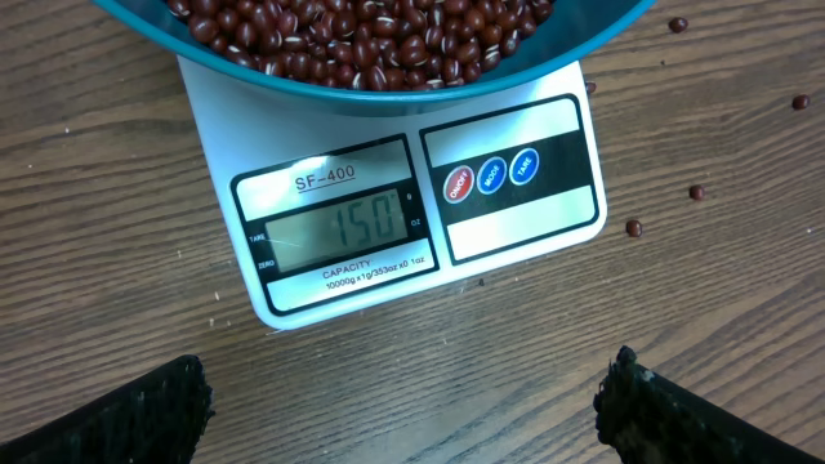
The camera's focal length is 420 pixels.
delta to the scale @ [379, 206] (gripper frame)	Left by 0.013 m; up by 0.009 m; forward by 0.081 m
